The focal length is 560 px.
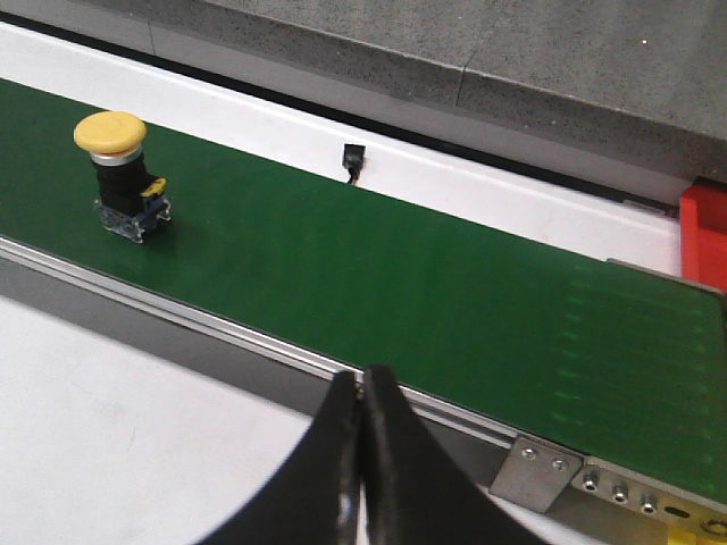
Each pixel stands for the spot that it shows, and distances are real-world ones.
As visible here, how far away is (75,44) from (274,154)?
32.0cm

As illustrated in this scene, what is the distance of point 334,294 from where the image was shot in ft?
1.109

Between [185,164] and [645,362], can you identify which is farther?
[185,164]

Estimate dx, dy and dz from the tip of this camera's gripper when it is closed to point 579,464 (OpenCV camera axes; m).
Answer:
(0.106, 0.070, 0.164)

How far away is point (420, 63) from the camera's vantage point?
20.10 inches

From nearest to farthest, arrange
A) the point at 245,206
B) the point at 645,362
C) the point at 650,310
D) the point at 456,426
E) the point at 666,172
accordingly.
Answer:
the point at 456,426 < the point at 645,362 < the point at 650,310 < the point at 245,206 < the point at 666,172

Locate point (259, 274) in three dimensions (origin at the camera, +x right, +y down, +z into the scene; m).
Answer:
(-0.062, 0.009, 0.344)

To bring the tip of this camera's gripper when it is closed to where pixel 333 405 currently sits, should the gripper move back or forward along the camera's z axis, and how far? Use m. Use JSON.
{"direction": "back", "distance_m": 0.022}

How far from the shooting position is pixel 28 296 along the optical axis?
392 mm

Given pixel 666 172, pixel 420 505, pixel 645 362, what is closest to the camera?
pixel 420 505

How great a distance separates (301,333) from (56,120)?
0.287m

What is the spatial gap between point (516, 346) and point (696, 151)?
275 mm

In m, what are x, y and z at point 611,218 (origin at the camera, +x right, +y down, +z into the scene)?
(0.232, -0.038, 0.520)

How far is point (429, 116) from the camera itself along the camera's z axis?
563 mm

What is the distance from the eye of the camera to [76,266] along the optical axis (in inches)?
13.38

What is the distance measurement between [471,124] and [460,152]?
34mm

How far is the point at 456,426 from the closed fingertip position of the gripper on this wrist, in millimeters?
198

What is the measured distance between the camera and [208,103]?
0.612 meters

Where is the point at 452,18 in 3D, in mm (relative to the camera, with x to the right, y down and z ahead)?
(94, -245, 572)

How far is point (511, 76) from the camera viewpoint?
0.498 metres

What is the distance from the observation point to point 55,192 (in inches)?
15.31

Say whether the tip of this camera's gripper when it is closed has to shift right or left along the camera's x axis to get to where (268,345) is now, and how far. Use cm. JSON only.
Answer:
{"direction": "left", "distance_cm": 5.5}

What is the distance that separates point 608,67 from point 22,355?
21.10 inches

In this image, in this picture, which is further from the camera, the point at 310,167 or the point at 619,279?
the point at 310,167

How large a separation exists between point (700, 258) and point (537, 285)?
8.71 inches

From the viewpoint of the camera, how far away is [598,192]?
21.41 inches

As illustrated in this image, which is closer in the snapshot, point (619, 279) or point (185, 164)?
point (619, 279)
